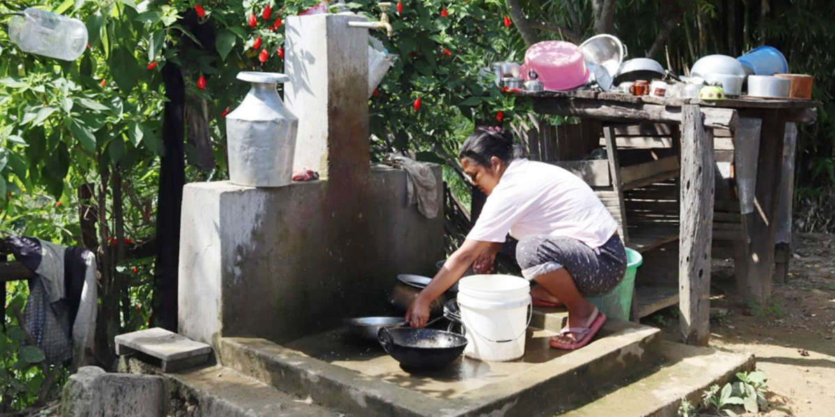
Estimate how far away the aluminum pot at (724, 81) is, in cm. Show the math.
Edge pixels: (704, 79), (743, 85)
True size ≈ 27.8 cm
Size in pixels = √((743 − 704)² + (85 − 79)²) = 39 px
Focal length ≈ 890 px
Depth = focal length × true size ÷ size in pixels = 890 × 27.8 ÷ 39 = 634.4 cm
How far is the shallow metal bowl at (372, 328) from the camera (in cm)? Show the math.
Edge pixels: (345, 323), (404, 323)
True size ≈ 31.1 cm
Size in pixels = 404 − 345 = 59 px
Depth = focal length × true size ÷ size in pixels = 890 × 31.1 ÷ 59 = 469.1 cm
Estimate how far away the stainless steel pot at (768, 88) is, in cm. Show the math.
Edge pixels: (747, 85), (790, 87)
True size ≈ 31.6 cm
Size in pixels = √((790 − 747)² + (87 − 85)²) = 43 px
Depth = focal length × true size ÷ size in pixels = 890 × 31.6 ÷ 43 = 654.0 cm
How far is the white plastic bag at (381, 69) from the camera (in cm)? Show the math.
Edge pixels: (370, 36), (370, 95)
True size ≈ 35.6 cm
Size in pixels = 95 − 36 = 59 px
Depth = focal length × true size ÷ size in pixels = 890 × 35.6 ÷ 59 = 537.0 cm
